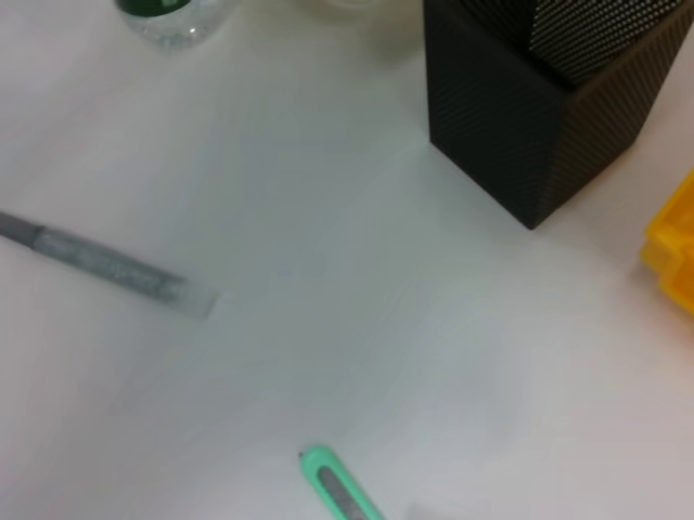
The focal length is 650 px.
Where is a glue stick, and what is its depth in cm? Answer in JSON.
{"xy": [110, 265], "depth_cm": 32.6}
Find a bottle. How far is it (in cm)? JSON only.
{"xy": [168, 16], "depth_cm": 35.3}
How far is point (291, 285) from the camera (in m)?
0.318
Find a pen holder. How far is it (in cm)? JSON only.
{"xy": [542, 108], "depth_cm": 22.7}
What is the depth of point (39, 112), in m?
0.377
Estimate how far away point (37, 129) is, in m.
0.373
